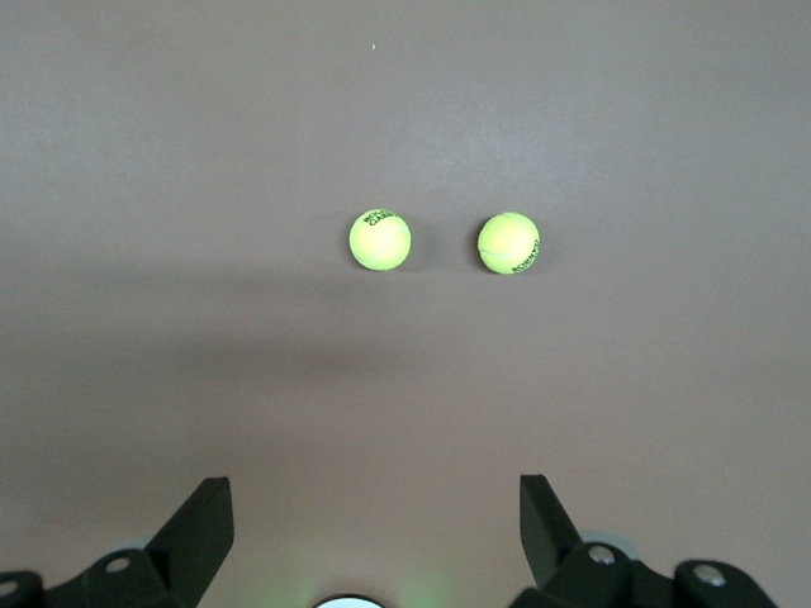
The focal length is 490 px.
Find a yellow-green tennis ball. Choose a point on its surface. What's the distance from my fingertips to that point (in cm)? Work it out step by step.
Where the fingertips would meet: pixel (376, 484), depth ≈ 16.4 cm
Yellow-green tennis ball: pixel (378, 234), depth ≈ 51.7 cm
Forward = object depth − fingertip depth = 51.7 − 16.4 = 35.3 cm
Right of the fingertips ≈ -2.1 cm
Down from the fingertips ≈ -13.5 cm
Distance = √(forward² + right² + down²) = √(35.3² + (-2.1)² + (-13.5)²) = 37.9 cm
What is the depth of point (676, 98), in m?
0.549
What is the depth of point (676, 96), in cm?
54.9
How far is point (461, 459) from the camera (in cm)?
63.4
